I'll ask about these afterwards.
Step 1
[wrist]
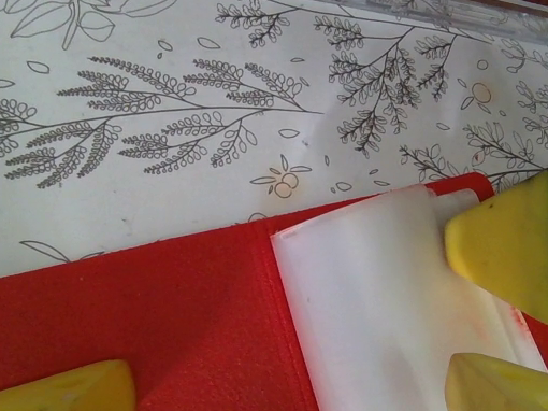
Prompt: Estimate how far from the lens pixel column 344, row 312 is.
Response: 4.3 in

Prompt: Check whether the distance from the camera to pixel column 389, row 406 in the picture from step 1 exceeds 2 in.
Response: Yes

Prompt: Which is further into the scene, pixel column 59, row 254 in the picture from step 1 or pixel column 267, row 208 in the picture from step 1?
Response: Pixel column 267, row 208 in the picture from step 1

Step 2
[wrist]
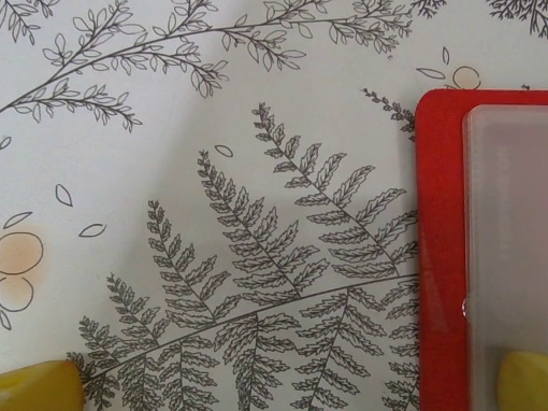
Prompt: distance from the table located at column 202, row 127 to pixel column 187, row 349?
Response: 2.2 in

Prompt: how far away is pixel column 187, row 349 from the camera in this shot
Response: 3.9 in

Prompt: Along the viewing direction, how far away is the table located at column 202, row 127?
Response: 4.4 in

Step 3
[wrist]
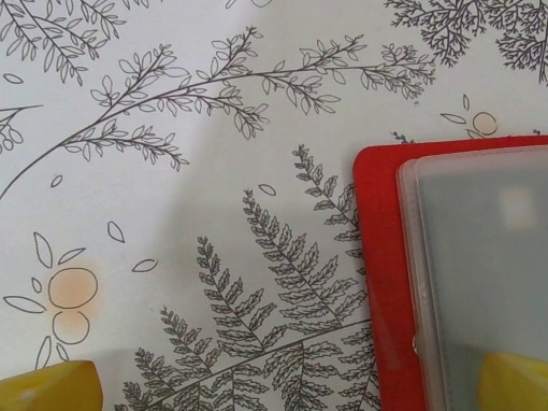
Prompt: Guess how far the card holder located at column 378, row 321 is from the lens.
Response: 4.3 in

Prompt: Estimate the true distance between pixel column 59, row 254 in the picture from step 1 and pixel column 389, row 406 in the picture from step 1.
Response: 3.6 in

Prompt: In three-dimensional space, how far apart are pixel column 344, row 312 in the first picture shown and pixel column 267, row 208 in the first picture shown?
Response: 1.4 in

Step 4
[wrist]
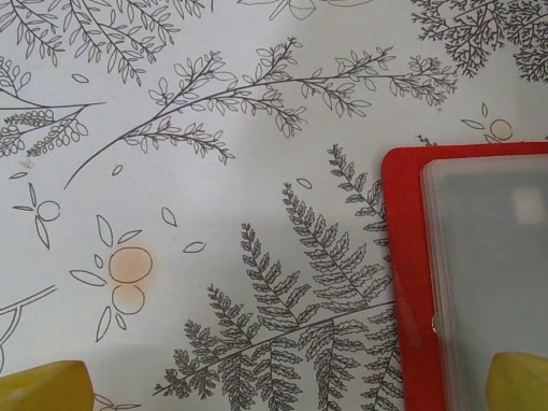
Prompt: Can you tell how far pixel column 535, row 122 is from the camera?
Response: 5.4 in

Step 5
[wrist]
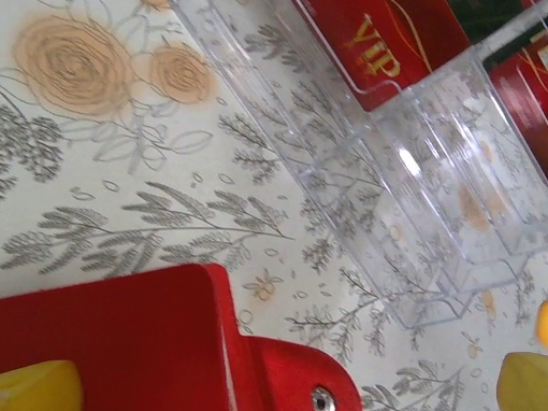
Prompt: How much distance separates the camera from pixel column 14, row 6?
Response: 5.9 in

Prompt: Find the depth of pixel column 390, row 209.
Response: 9.4 in

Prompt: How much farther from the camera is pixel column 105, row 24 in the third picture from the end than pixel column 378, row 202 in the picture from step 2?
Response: 0.8 in

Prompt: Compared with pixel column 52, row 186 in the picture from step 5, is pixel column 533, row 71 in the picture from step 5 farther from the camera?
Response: Yes

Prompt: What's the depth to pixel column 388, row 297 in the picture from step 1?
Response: 4.4 in

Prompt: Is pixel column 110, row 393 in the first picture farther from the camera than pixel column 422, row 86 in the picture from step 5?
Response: No

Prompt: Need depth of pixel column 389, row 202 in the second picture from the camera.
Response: 4.2 in

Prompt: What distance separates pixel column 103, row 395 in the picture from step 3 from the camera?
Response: 4.1 in

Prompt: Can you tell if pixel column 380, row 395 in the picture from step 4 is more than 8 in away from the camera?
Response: No

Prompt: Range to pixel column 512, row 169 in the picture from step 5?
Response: 8.7 in

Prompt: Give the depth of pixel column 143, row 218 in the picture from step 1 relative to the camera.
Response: 4.3 in

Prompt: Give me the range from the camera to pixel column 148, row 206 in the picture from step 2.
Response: 4.2 in

